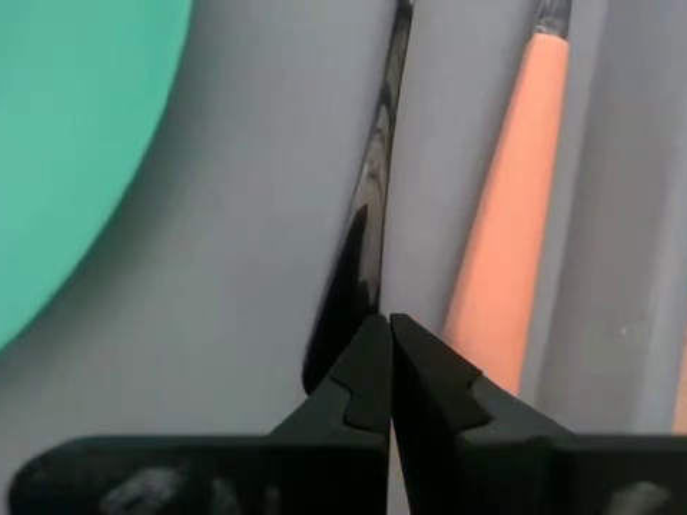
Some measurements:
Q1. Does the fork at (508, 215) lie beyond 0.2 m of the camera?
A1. No.

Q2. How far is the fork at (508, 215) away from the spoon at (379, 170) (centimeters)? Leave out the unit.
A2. 3.2

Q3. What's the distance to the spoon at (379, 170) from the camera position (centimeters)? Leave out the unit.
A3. 11.2

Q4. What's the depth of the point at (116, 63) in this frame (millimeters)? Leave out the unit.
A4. 107

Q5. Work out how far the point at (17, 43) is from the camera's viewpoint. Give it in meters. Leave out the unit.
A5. 0.108

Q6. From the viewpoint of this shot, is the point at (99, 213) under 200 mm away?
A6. Yes.

